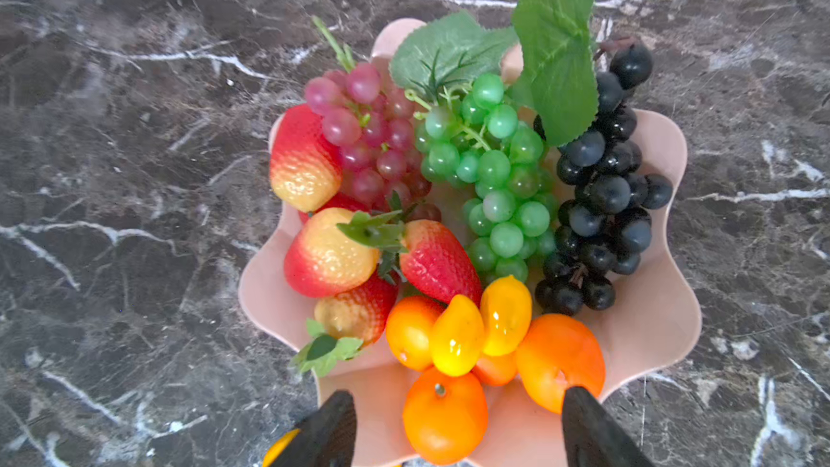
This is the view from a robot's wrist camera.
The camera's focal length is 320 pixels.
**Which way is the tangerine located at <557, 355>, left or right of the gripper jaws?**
Right.

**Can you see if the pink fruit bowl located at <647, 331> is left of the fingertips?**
Nope.

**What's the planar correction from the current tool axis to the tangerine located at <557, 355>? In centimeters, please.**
4.9 centimeters right, 3.7 centimeters down.

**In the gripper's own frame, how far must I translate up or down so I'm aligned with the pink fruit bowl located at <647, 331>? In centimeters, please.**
3.5 centimeters down.

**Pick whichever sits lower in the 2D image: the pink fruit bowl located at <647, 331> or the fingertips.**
The fingertips.

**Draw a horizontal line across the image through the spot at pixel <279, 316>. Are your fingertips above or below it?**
Below.

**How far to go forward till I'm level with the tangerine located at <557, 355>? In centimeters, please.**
5.0 centimeters.

